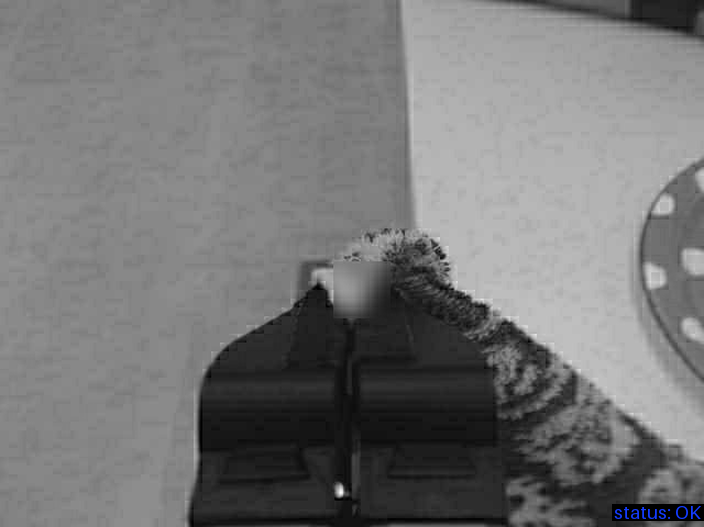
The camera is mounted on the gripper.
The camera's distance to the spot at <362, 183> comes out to 404 millimetres.
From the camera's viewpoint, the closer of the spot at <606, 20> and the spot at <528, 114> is the spot at <528, 114>.
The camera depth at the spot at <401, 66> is 469 millimetres.
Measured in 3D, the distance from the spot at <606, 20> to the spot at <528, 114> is 127 millimetres.
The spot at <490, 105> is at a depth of 430 millimetres.
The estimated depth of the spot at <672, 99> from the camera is 413 millimetres.
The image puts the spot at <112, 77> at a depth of 503 millimetres.
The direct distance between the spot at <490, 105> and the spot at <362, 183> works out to 97 millimetres.
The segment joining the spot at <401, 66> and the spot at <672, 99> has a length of 172 millimetres.
